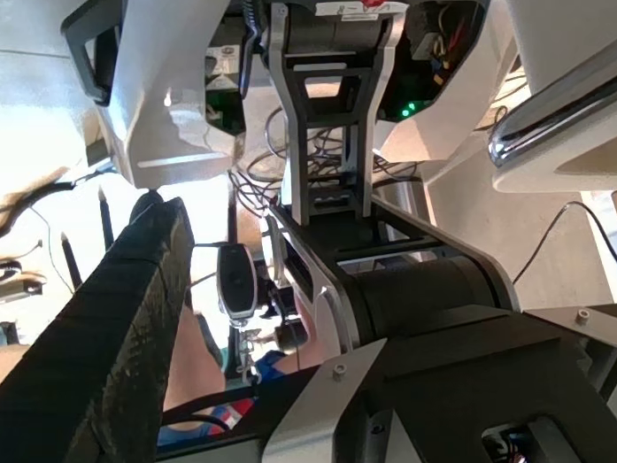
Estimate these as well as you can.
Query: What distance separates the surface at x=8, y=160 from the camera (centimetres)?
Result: 129.6 centimetres
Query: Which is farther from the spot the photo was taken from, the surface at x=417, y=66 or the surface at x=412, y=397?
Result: the surface at x=417, y=66
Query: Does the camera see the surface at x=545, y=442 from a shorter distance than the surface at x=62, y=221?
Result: yes
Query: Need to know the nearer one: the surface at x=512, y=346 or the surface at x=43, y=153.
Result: the surface at x=512, y=346
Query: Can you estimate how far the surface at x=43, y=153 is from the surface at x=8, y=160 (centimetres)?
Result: 8.0 centimetres
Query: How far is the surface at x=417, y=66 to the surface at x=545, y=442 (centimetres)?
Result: 57.2 centimetres
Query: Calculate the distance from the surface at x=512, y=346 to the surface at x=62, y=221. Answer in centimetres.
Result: 141.1 centimetres
